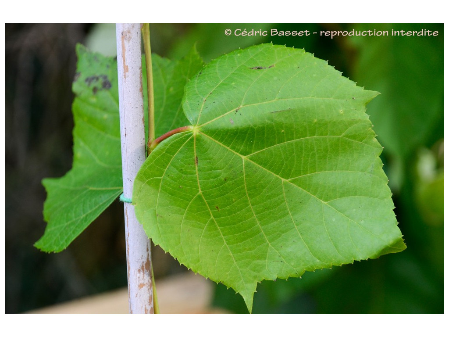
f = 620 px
[INFO] line length the green leaf located at <269, 172> to the white painted stake located at <133, 163>: 7.5 cm.
[INFO] greater camera distance (pixel <80, 157>, the white painted stake located at <133, 163>): Pixel <80, 157>.
[INFO] pixel <196, 234> to pixel <80, 157> straight line: 14.0 cm.
[INFO] depth of the green leaf located at <269, 172>: 33.9 cm.
[INFO] pixel <196, 234> z distance from camera: 34.2 cm.
[INFO] Distance (pixel <301, 191>, pixel <329, 218>): 2.1 cm.
